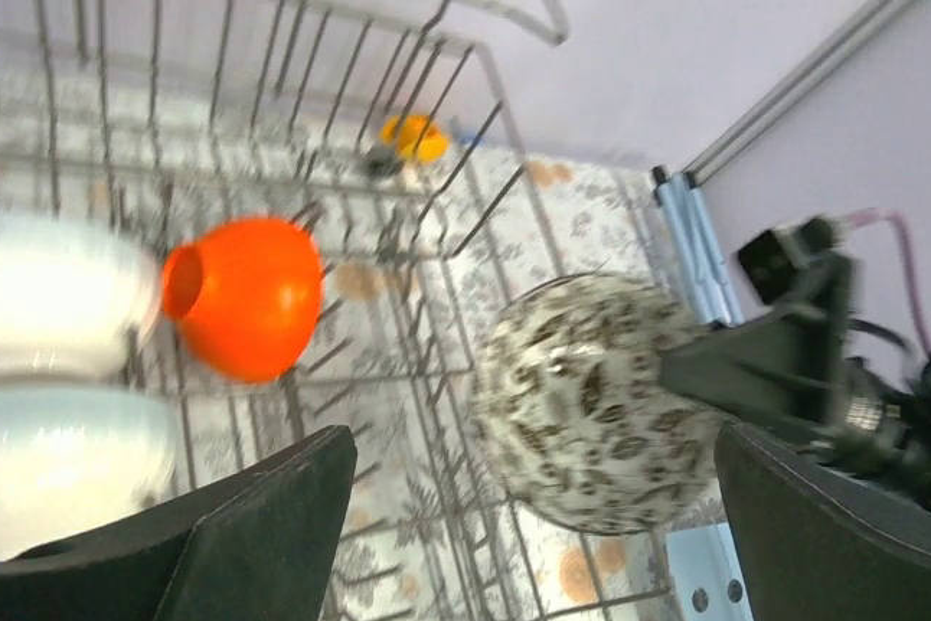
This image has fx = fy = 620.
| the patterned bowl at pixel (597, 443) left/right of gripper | right |
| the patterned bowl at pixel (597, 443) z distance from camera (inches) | 12 |
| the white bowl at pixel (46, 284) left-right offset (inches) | left by 9 |
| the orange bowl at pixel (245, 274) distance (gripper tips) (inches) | 11 |
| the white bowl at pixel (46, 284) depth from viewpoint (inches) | 11 |
